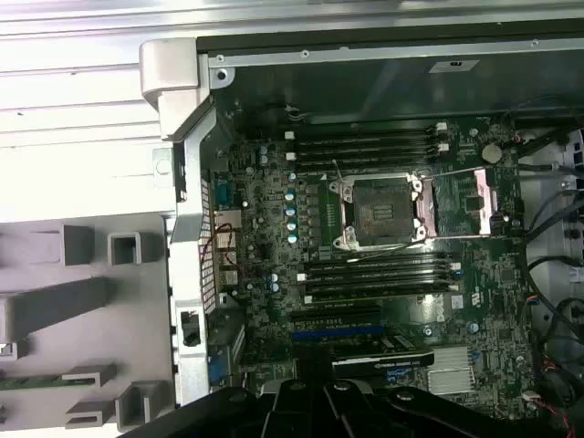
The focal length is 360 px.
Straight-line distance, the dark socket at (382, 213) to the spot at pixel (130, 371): 301 mm.
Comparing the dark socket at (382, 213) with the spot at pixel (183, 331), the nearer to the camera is the spot at pixel (183, 331).
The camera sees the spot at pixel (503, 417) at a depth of 358 mm.
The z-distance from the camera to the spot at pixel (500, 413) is 357 mm.
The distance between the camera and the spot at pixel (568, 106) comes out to 354 mm.
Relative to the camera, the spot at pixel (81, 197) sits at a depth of 372 mm.
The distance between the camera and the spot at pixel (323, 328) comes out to 354 mm.
